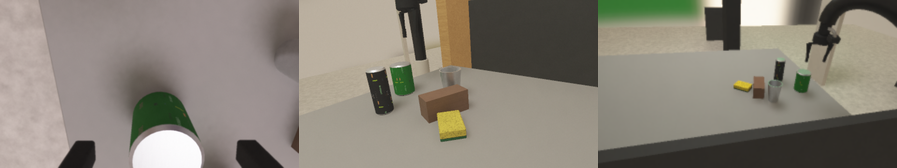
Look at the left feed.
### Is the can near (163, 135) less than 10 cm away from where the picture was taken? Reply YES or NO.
NO.

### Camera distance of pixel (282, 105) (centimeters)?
~33.3 cm.

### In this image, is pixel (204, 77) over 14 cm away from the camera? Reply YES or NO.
YES.

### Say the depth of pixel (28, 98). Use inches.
~40.1 in.

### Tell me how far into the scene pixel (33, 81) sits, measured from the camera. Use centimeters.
~100.0 cm.

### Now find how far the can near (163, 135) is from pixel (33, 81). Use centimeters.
~93.1 cm.

